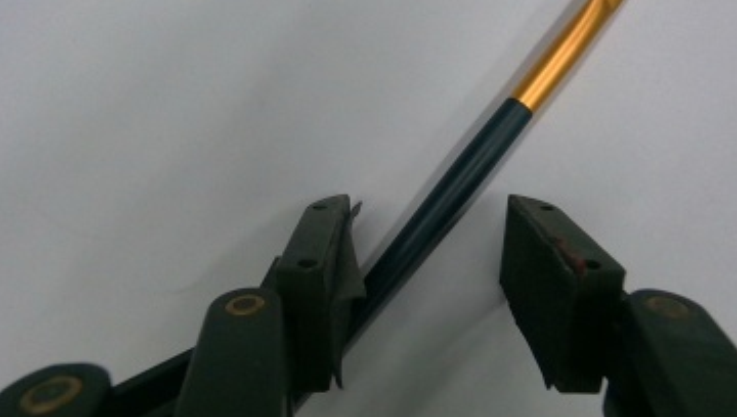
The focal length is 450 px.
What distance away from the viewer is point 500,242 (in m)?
0.107

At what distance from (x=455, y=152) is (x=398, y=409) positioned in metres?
0.065

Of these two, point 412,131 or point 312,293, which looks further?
point 412,131

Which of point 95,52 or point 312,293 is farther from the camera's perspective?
point 95,52

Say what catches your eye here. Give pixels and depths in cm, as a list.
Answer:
- brush (463, 174): 9.3 cm
- white table (136, 99): 11.1 cm

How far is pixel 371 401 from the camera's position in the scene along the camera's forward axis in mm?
109

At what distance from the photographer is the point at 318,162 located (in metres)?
0.109

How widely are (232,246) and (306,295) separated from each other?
0.048 meters

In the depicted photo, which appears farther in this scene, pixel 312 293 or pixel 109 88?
pixel 109 88

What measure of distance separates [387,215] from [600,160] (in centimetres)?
5.4

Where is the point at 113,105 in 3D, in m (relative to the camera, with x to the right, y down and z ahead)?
(-0.062, -0.025, 0.111)

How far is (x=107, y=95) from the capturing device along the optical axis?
111 millimetres

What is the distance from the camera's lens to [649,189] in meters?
0.105

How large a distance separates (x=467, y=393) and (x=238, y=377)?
0.072 m

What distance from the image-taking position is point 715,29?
0.341 feet

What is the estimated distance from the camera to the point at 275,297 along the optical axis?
69 millimetres

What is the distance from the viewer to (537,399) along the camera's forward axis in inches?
4.23

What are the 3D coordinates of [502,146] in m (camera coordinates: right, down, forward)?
(0.030, -0.014, 0.098)
